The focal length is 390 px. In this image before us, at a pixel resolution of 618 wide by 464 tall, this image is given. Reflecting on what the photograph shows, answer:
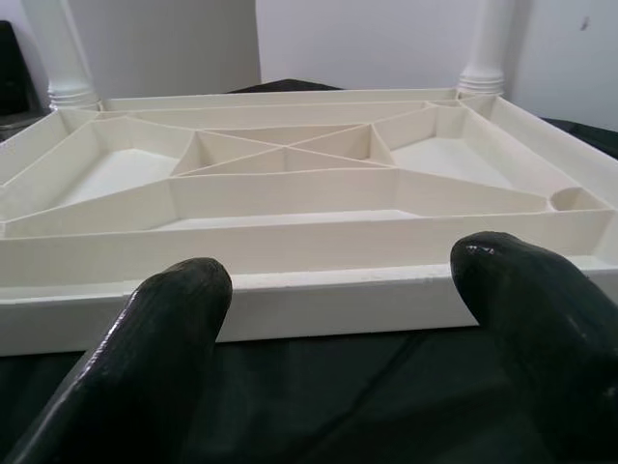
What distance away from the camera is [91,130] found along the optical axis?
0.345 m

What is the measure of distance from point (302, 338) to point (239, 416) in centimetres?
4.3

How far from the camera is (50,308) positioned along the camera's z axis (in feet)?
0.501

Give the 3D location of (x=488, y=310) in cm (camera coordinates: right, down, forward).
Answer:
(3.9, 1.8, 8.4)

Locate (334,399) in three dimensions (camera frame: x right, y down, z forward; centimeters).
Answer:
(1.0, 6.6, 15.0)

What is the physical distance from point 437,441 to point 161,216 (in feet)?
0.614

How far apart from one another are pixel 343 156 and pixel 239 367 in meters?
0.202

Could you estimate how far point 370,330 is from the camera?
0.175 metres

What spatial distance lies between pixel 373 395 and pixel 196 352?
0.097 metres

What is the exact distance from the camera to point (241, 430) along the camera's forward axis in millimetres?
140

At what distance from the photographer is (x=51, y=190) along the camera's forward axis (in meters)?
0.266

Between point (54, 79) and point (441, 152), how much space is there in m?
0.372

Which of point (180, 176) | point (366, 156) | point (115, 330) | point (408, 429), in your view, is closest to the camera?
point (115, 330)

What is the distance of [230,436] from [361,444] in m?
0.047

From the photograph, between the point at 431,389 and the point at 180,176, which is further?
the point at 180,176

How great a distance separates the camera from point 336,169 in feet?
0.786

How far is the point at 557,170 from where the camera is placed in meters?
0.229

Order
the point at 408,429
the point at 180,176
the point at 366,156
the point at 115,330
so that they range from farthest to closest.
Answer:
the point at 366,156
the point at 180,176
the point at 408,429
the point at 115,330

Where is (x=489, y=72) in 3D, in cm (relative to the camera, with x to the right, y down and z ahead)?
(18.9, -16.3, 40.4)

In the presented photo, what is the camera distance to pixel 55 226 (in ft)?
0.647

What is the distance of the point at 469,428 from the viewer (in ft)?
0.460

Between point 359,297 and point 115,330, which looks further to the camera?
point 359,297
